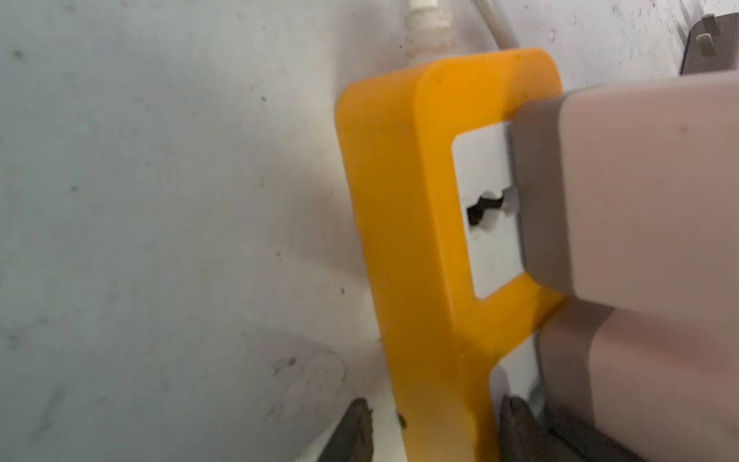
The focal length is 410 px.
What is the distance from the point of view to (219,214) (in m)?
0.089

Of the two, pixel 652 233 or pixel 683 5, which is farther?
pixel 683 5

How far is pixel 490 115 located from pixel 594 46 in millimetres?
111

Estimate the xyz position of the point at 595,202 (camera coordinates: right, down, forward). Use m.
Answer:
(0.044, -0.005, 0.072)

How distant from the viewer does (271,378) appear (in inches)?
3.89

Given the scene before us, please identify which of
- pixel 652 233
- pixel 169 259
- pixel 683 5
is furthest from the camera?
pixel 683 5

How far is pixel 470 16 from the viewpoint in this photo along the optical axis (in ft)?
0.383

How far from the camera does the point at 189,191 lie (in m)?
0.086

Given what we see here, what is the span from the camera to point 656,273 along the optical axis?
2.64 inches

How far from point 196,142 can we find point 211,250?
2.0 centimetres

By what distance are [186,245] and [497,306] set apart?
65mm

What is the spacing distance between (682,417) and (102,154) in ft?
0.372

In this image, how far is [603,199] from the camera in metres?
0.071

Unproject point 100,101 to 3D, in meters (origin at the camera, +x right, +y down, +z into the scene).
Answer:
(-0.045, -0.021, 0.077)

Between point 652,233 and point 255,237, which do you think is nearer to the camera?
point 652,233

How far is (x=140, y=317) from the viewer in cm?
8.5

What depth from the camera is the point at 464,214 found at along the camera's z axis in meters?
0.082

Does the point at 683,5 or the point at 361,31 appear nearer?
the point at 361,31

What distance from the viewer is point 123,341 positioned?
0.275 ft

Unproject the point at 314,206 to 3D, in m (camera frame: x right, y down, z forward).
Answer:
(-0.012, -0.006, 0.099)

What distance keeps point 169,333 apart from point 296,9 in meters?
0.067

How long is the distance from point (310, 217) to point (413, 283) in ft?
0.092

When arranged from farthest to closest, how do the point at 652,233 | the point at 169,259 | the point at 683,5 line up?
the point at 683,5 → the point at 169,259 → the point at 652,233
